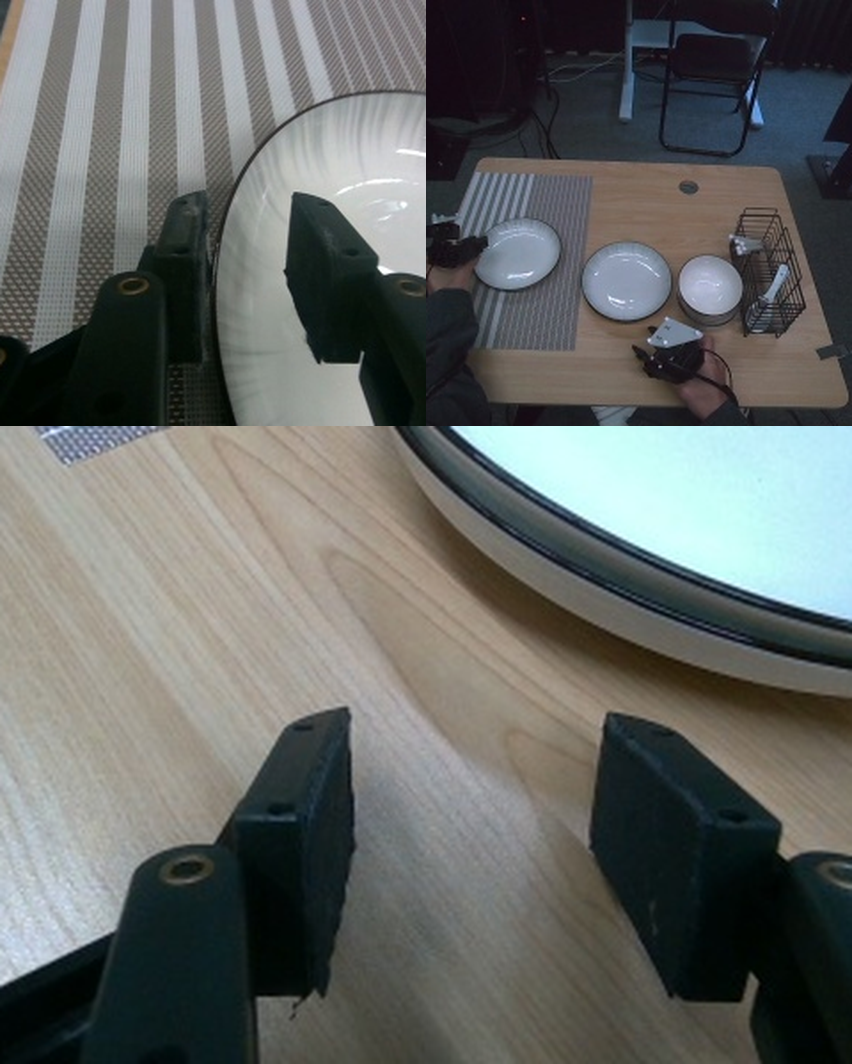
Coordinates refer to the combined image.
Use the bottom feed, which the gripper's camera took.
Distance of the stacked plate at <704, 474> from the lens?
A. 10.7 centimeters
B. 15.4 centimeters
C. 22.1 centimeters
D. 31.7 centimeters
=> B
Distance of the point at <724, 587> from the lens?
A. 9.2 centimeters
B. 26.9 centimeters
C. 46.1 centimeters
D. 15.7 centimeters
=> A
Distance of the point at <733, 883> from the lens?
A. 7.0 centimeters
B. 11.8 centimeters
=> A
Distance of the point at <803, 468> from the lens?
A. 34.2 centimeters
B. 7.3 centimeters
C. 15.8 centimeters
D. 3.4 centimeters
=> C
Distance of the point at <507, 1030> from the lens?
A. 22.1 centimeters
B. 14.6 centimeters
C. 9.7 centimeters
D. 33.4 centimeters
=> C
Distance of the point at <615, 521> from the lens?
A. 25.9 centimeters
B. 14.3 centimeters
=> B
